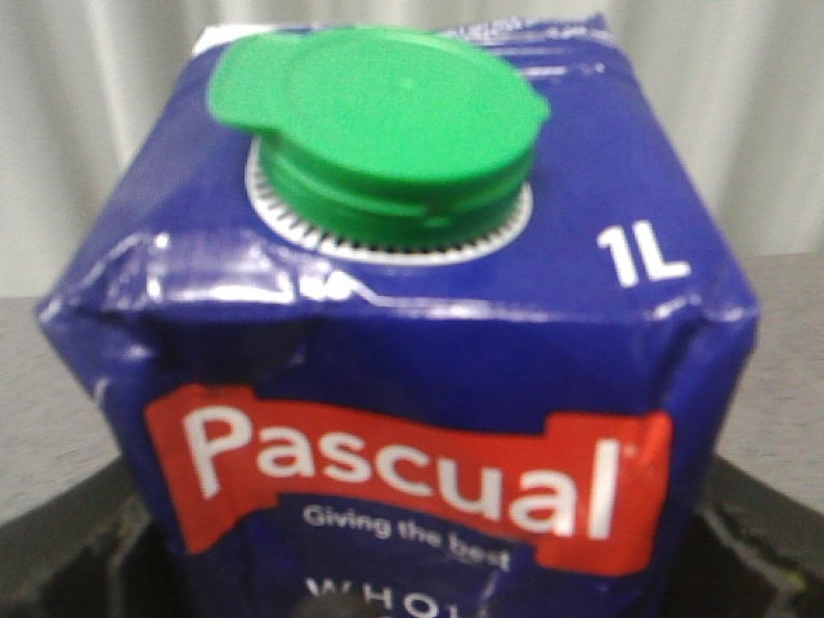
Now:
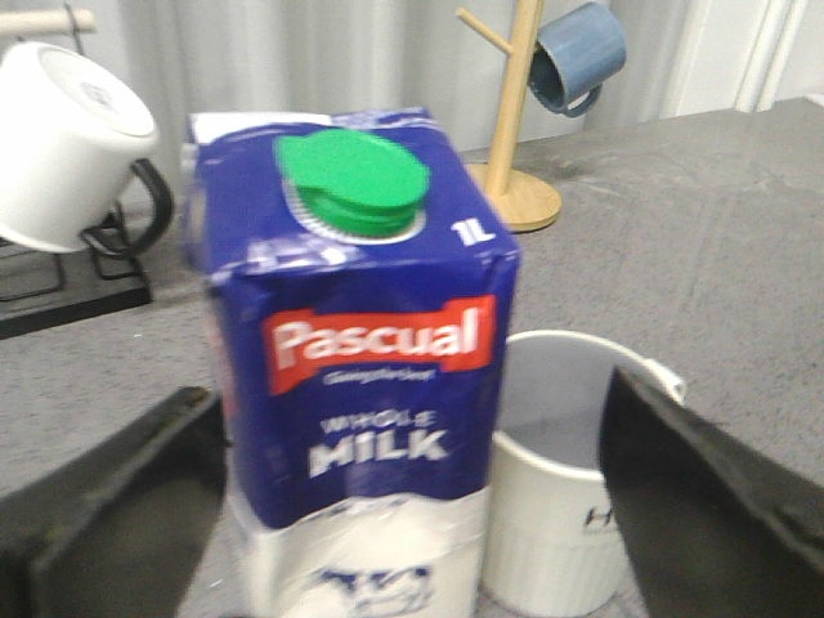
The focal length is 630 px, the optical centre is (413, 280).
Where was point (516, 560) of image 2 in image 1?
out of view
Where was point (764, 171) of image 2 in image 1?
out of view
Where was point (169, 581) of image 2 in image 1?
on the gripper
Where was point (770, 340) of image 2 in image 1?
out of view
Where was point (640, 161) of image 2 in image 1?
out of view
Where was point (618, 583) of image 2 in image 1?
out of view
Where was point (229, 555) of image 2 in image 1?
out of view
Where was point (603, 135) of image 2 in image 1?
out of view
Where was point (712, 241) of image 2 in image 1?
out of view
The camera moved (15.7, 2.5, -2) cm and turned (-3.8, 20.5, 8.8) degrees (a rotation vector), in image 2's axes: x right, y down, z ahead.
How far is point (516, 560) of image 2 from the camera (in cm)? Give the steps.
Match in image 1: out of view, so can't triangulate
Estimated depth ~ 25.0 cm
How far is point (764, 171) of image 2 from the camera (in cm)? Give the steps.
Match in image 1: out of view, so can't triangulate
Estimated depth ~ 71.9 cm
